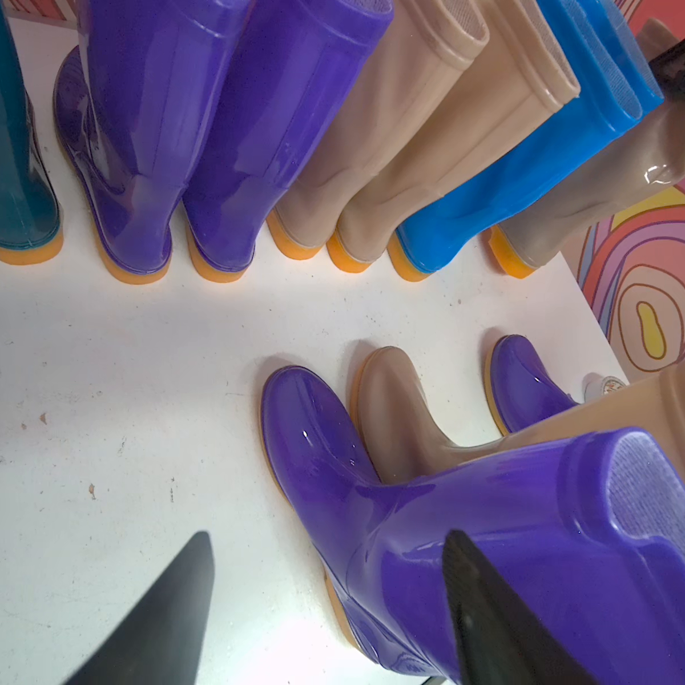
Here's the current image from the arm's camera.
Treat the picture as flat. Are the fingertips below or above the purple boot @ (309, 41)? below
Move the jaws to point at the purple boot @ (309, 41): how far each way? left: 0.3 inches, then up: 4.8 inches
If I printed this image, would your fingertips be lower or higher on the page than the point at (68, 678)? higher
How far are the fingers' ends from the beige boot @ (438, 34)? about 10.3 inches
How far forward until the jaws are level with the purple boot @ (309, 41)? about 6.3 inches
